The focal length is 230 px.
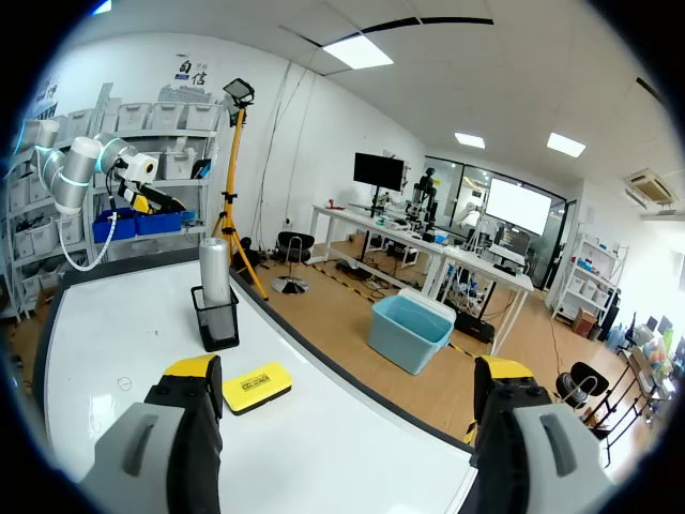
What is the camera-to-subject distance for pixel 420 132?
13.996 feet

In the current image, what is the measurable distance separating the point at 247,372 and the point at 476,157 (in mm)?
6030

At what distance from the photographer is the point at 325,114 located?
9.066 ft

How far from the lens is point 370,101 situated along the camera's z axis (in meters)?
3.221

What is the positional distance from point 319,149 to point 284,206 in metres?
0.985

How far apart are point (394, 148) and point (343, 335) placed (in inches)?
159.18

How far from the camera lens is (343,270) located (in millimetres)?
2830

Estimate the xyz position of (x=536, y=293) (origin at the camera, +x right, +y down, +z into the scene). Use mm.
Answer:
(4113, 691, 3610)

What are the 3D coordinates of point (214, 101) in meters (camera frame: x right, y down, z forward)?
(-1.232, -1.485, 1.406)

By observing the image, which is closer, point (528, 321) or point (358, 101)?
point (528, 321)

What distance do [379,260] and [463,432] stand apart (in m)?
2.766

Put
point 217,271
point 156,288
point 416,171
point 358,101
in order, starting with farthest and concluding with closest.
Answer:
point 416,171 → point 358,101 → point 156,288 → point 217,271

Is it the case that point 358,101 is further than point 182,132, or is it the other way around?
point 358,101

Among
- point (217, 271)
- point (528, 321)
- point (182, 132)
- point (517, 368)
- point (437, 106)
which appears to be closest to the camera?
point (517, 368)

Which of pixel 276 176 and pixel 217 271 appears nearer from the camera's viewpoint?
pixel 217 271

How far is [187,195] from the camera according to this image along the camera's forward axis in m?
1.785

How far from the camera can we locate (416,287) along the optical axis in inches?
106.04

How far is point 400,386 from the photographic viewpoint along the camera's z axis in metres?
1.257

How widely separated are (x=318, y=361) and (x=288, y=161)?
2809mm

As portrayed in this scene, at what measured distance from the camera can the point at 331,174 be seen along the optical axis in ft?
10.771

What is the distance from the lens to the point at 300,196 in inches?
118.39

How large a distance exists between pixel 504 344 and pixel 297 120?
3.595 m

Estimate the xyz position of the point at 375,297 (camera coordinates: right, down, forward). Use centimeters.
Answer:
(28.3, 36.6, 233.8)
